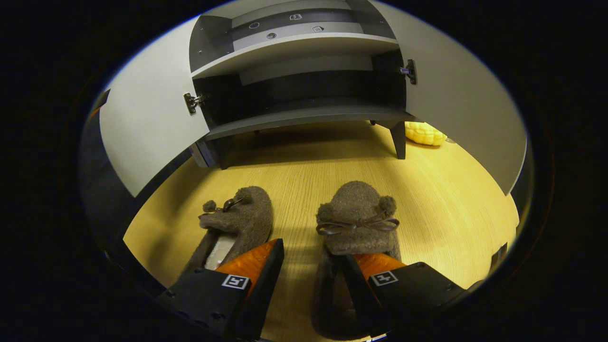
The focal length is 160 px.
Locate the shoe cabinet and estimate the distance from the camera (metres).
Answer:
(304, 114), 0.274 metres

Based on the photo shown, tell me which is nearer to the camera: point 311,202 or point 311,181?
point 311,202

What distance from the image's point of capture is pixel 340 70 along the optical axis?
1.261ft

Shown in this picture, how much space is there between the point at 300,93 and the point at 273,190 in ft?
1.323

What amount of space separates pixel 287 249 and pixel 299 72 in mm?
556

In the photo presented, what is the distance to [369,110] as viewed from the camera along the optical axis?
24.4cm

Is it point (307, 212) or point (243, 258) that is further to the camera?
point (307, 212)

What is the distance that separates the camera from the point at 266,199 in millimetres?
214

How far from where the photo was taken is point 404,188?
0.735 ft

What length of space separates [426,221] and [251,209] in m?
0.253

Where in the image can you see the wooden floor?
(456, 209)

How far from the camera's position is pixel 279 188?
0.278 m

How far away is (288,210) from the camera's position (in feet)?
0.760

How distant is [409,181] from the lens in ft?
0.767

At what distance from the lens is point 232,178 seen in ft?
1.082

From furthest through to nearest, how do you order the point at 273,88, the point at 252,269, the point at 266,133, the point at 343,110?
the point at 266,133
the point at 273,88
the point at 343,110
the point at 252,269

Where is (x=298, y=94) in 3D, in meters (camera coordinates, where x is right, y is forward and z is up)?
(-0.025, 0.460, 0.322)

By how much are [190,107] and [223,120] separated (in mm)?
142

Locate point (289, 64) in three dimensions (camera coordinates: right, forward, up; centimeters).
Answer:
(-5.2, 38.2, 43.1)
